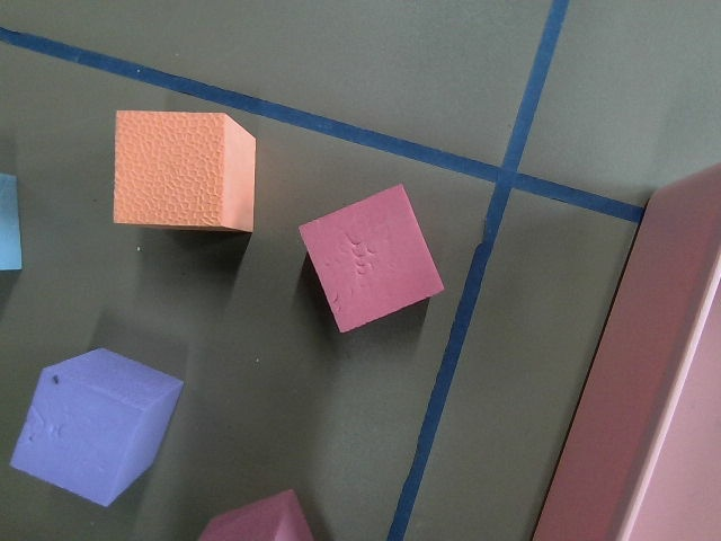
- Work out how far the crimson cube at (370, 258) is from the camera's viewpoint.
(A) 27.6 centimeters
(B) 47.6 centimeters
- A
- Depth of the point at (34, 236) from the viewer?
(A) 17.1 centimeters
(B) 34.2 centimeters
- B
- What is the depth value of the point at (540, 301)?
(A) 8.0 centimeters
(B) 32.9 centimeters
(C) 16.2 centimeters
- B
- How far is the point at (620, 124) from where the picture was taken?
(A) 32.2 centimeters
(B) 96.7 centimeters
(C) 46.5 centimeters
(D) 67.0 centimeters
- A
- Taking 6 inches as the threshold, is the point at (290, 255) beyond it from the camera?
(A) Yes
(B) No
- A
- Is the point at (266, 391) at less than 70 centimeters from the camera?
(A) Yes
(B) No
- A
